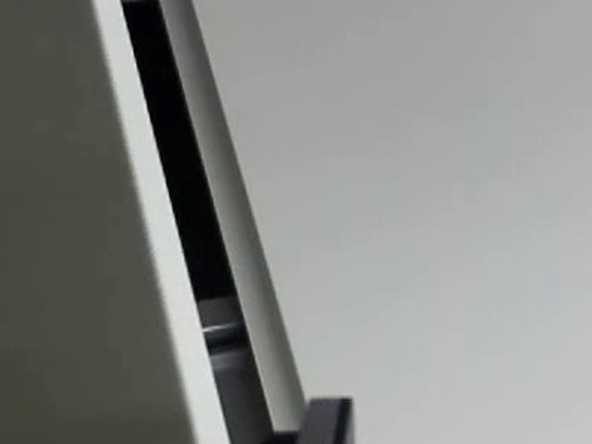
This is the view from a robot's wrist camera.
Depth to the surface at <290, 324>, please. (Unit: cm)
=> Around 70.5 cm
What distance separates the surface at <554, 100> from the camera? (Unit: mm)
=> Around 862 mm
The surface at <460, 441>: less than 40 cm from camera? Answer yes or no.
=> No
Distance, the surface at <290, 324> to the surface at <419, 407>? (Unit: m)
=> Around 0.106 m
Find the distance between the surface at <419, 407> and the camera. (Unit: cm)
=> Around 68.2 cm
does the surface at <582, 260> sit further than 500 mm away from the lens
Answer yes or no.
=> Yes
